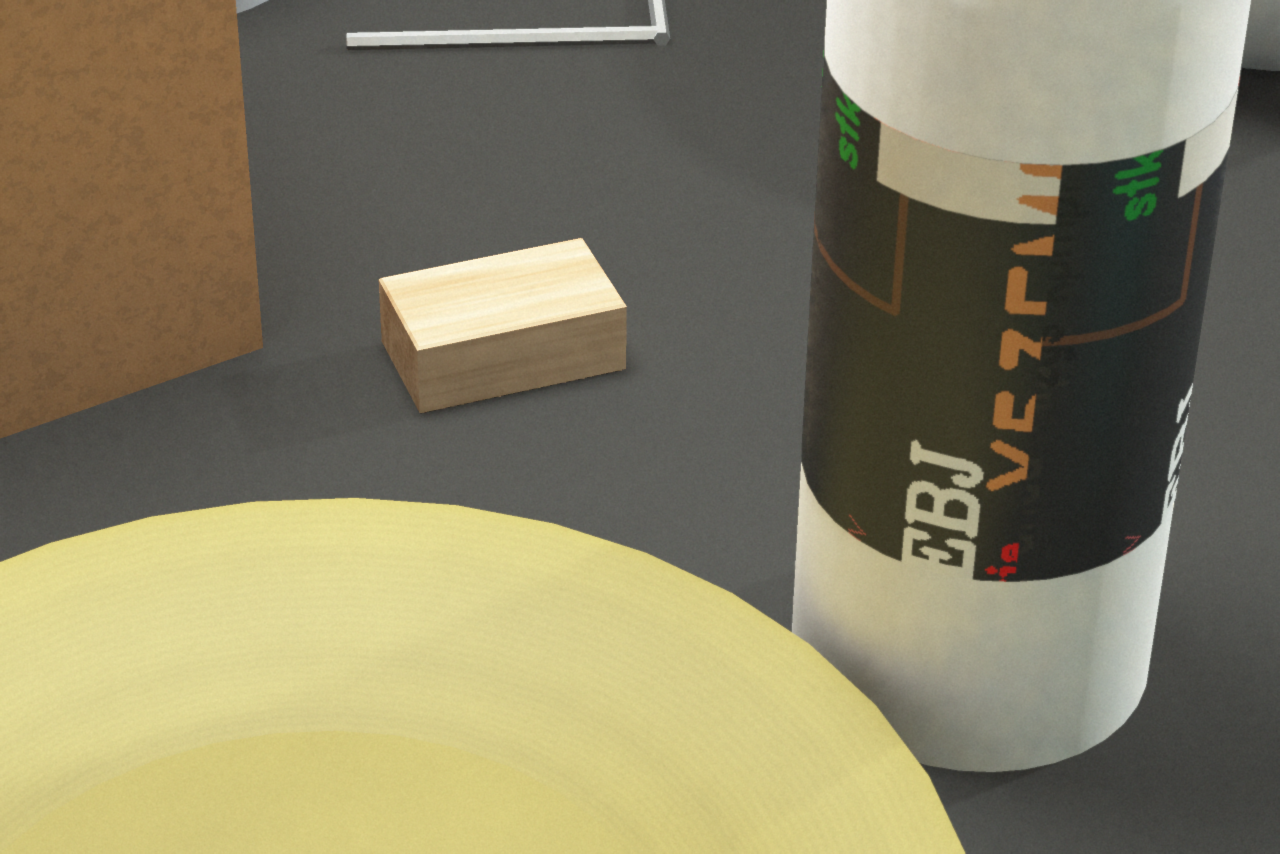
Tell me: the hex key at <519, 36> or the block at <502, 324>, which is nearer the camera?
Answer:
the block
ok so the spot at <220, 642> and the spot at <1019, 65>, which one is further away from the camera in this shot
Answer:
the spot at <220, 642>
Of the two, the spot at <531, 554> and the spot at <1049, 180>, which is closest to the camera?
Answer:
the spot at <1049, 180>
For this image, is the camera closer to the spot at <810, 180> or not, when compared with the spot at <179, 72>? (yes/no)
Answer:
no
Please tell me the depth of the spot at <98, 160> as seen from the camera. No need to be exact.
Answer:
53 cm
What's the distance between the hex key at <519, 36> and the spot at <531, 554>? No need to be exact.
Answer:
19 cm
Q: distance between the block at <502, 324> and the spot at <810, 180>? No need to be exact.
Answer:
10 cm
Estimate how far the spot at <1019, 65> lies from the spot at <1049, 180> in the physical scene. No need to be exact.
Answer:
2 cm
